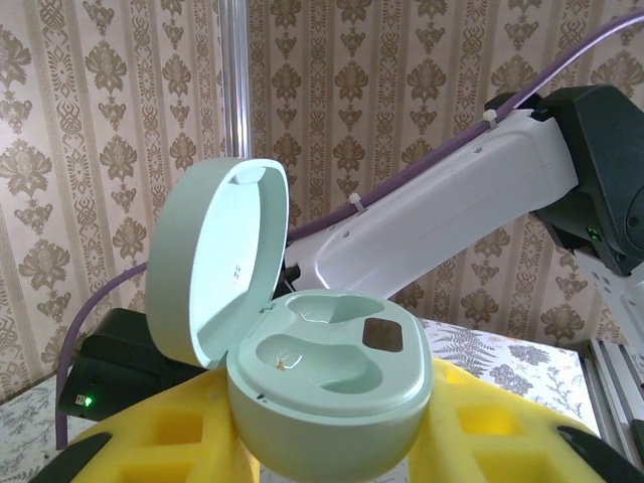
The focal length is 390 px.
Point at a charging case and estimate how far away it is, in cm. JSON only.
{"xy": [329, 366], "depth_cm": 7.5}
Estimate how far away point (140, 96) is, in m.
0.648
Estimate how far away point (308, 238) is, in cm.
26.3
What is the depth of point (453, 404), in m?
0.068
